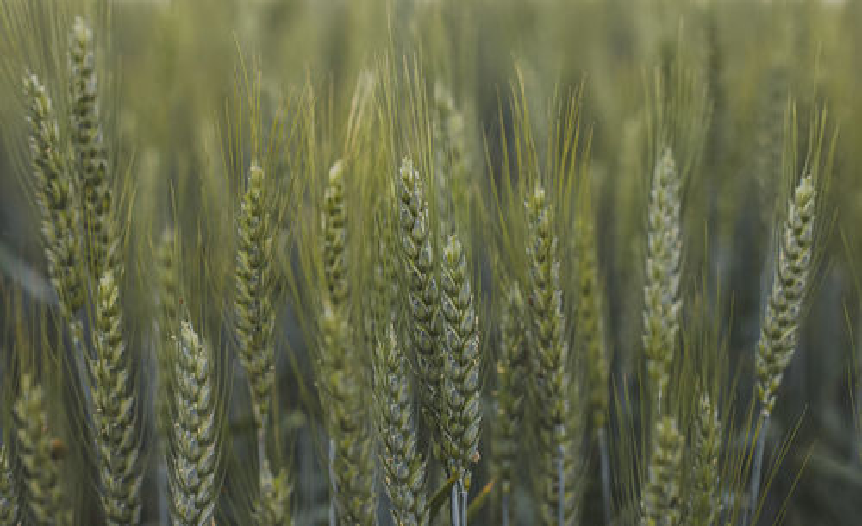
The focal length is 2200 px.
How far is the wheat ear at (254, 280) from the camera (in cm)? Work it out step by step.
Edge pixels: (256, 163), (256, 425)
Real size: about 9.5 cm
Size in pixels = 425 - 163 = 262 px
Depth = focal length * real size / size in pixels = 2200 * 9.5 / 262 = 79.8 cm
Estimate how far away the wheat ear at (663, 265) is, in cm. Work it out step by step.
Edge pixels: (663, 148), (661, 415)
Real size: about 10.2 cm
Size in pixels = sqrt((663 - 661)^2 + (415 - 148)^2) = 267 px
Depth = focal length * real size / size in pixels = 2200 * 10.2 / 267 = 84.0 cm
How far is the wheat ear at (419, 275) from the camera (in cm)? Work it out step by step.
Edge pixels: (408, 156), (434, 427)
Real size: about 9.7 cm
Size in pixels = sqrt((434 - 408)^2 + (427 - 156)^2) = 272 px
Depth = focal length * real size / size in pixels = 2200 * 9.7 / 272 = 78.5 cm
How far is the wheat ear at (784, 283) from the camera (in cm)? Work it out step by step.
Edge pixels: (811, 175), (763, 415)
Real size: about 9.0 cm
Size in pixels = sqrt((811 - 763)^2 + (415 - 175)^2) = 245 px
Depth = focal length * real size / size in pixels = 2200 * 9.0 / 245 = 80.8 cm
